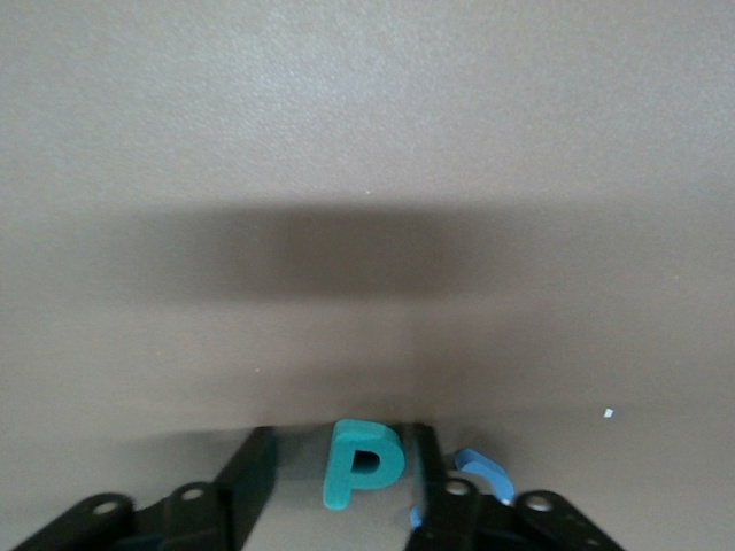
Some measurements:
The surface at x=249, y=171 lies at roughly 5.1 in from the camera.
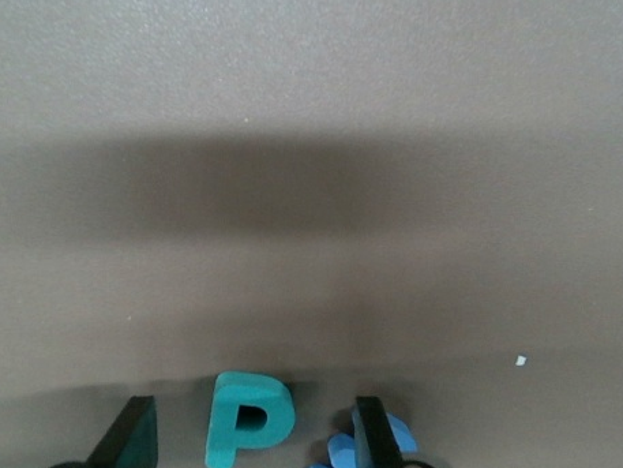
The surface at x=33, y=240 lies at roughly 5.7 in from the camera.
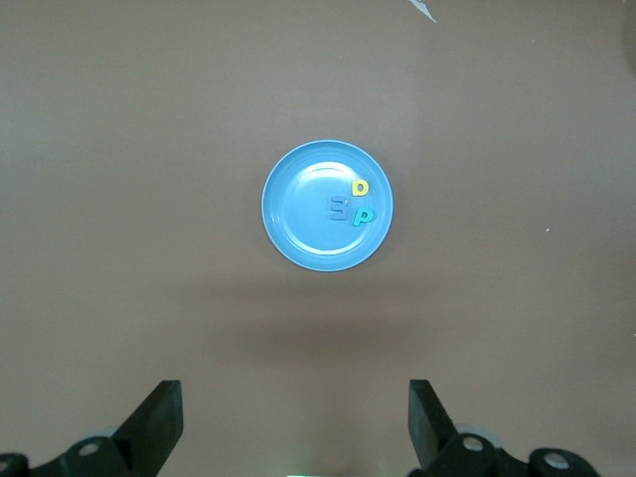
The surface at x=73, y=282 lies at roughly 24.5 in from the camera.
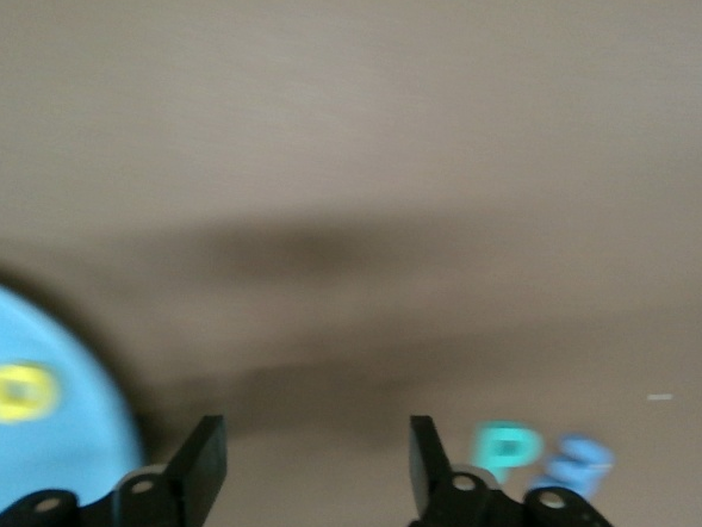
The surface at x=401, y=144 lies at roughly 7.9 in from the camera.
